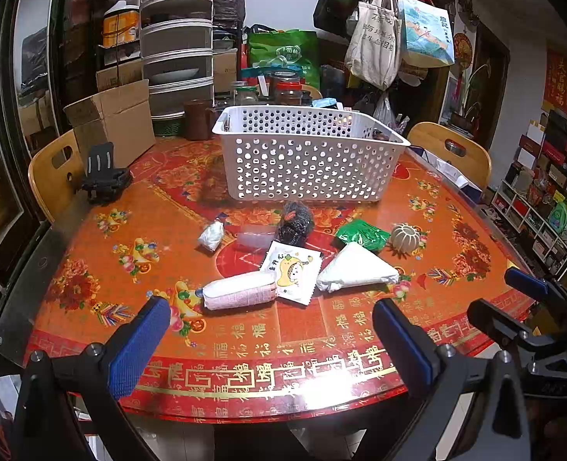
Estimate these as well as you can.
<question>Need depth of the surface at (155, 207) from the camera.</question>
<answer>14.4 inches</answer>
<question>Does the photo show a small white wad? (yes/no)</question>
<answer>yes</answer>
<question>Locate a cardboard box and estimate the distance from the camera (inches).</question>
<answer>(117, 119), 15.6 inches</answer>
